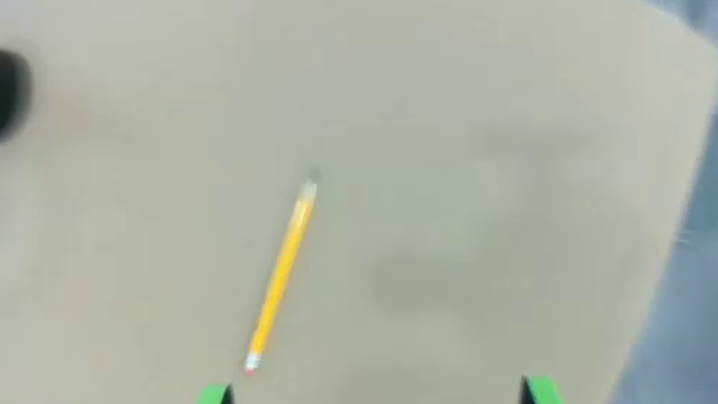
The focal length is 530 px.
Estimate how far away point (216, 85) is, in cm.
35.4
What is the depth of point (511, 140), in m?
0.360
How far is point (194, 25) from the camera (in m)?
0.348
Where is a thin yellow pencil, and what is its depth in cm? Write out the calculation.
Location: (303, 207)
Endpoints: (248, 371), (313, 179)
Apparent size = sqrt((313 - 248)**2 + (371 - 179)**2) = 203 px
Real size ~ 14.9 cm
Depth = focal length * real size / apparent size = 530 * 14.9 / 203 = 38.9 cm
